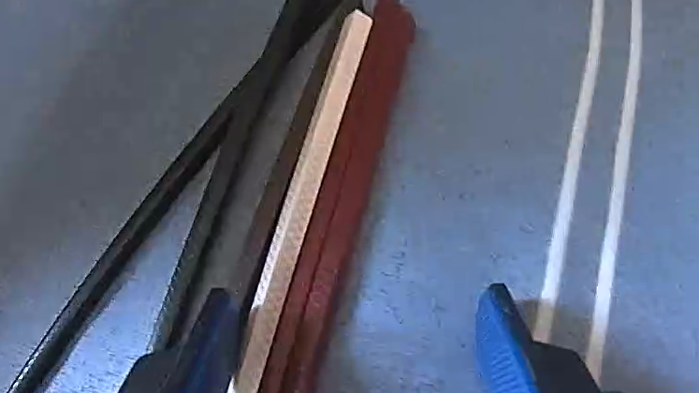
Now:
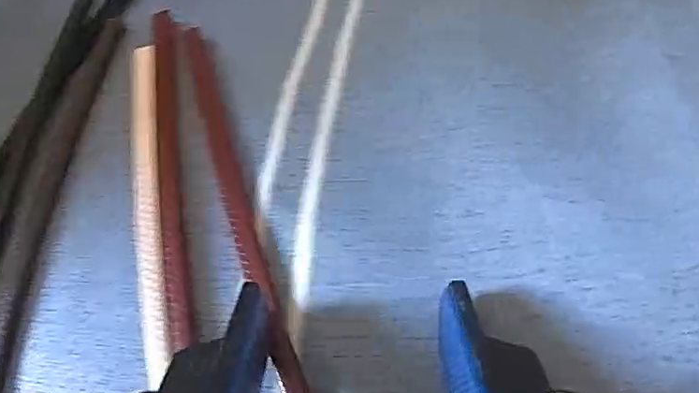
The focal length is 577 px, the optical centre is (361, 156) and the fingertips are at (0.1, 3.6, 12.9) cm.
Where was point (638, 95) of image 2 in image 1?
out of view
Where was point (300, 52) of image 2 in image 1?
[586, 81]
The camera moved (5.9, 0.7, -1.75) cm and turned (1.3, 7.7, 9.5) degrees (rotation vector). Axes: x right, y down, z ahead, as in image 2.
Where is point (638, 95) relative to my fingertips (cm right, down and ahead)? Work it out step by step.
Same point in image 1: out of view, so can't triangulate
Depth by eye ≈ 15.0 cm
Right of the camera ≈ 7.9 cm
Down from the camera ≈ -1.7 cm
Offset = (right, down, depth) - fingertips = (7.9, -1.7, 15.0) - (0.1, 3.6, 12.9) = (7.8, -5.3, 2.1) cm
Would closing now pinch that exact spot? no
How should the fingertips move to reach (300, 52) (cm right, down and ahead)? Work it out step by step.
Same point in image 1: (586, 81)
Lens distortion: significant, but it mostly cancels in the depth
Without the rotation = (586, 81) rotated by (-1.3, -7.7, -9.5) degrees = (487, 69)
Parallax in x = 487 - 300 = 187 px
Pixels from centre = 487 - 361 = 126 px
Depth = (focal length * move right - pixels from centre * move ahead) / parallax = (577 * 5.9 - 126 * (-1.75)) / 187 = (3404.3 - (-220.5)) / 187 = 3624.8 / 187 = 19.4 cm
Right of the camera = (x - centre x) * depth / focal length = (300 - 361) * 19.4 / 577 = -2.1 cm
Down from the camera = (y - centre y) * depth / focal length = (52 - 156) * 19.4 / 577 = -3.5 cm
Offset = (right, down, depth) - fingertips = (-2.1, -3.5, 19.4) - (0.1, 3.6, 12.9) = (-2.2, -7.1, 6.5) cm
Would closing now pinch that exact spot? no
